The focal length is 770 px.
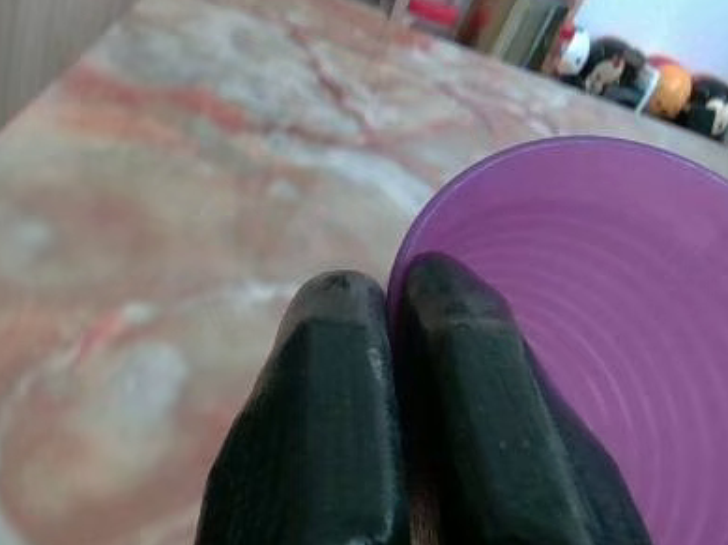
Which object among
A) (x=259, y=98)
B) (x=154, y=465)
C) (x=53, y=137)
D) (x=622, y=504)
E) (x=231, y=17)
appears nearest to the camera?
(x=622, y=504)

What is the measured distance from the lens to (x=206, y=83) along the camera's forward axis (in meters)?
0.50

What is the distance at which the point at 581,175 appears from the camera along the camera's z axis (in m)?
0.13

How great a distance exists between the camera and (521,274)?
13.9 cm

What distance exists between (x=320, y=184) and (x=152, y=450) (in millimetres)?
227

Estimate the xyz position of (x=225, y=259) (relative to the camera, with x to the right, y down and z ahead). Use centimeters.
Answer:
(-6.5, -0.6, 35.2)

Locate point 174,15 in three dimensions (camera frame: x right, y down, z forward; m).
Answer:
(-0.150, -0.204, 0.583)

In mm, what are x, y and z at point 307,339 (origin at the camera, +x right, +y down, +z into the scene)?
(-5, 7, 74)

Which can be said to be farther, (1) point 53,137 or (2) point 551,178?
(1) point 53,137

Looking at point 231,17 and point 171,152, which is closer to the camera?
point 171,152

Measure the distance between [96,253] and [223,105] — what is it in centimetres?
19.3

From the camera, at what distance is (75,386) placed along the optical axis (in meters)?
0.26

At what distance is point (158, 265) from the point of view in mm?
331

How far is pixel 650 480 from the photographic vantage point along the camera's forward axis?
13.5 centimetres

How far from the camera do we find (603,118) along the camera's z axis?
2.633 ft

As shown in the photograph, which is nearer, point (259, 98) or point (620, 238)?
point (620, 238)

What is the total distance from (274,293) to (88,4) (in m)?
0.72

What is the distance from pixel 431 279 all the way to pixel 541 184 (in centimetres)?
4.4

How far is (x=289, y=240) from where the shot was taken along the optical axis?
0.39 metres

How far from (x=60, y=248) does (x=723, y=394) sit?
268 mm

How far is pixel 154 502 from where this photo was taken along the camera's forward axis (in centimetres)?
23.8

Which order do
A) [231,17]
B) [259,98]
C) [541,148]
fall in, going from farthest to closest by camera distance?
[231,17] → [259,98] → [541,148]

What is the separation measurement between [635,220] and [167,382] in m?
0.20
